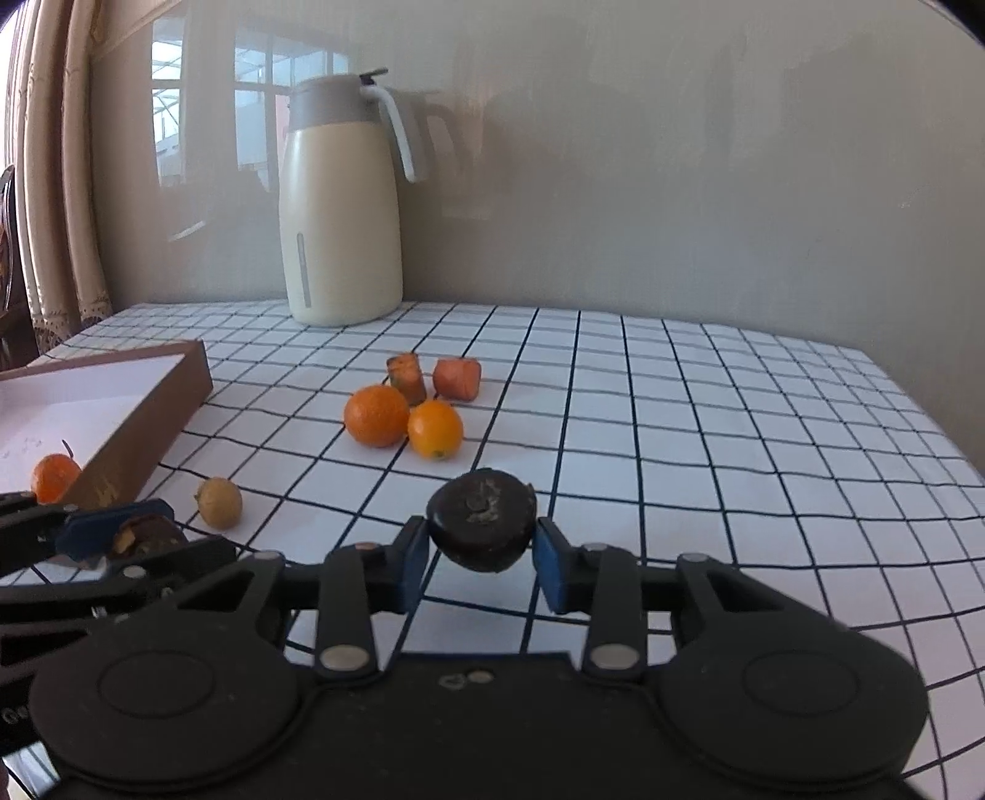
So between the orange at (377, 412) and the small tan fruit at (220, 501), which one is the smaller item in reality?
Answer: The small tan fruit.
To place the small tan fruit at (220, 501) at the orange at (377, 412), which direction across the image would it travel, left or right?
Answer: Right.
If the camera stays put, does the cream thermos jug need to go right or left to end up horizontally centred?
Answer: Right.
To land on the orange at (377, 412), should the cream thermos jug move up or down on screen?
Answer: Down.
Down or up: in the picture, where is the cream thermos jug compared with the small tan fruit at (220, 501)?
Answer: Up.
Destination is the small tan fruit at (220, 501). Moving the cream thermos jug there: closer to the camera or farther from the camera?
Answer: Closer.
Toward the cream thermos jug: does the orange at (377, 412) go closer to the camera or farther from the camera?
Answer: Farther.
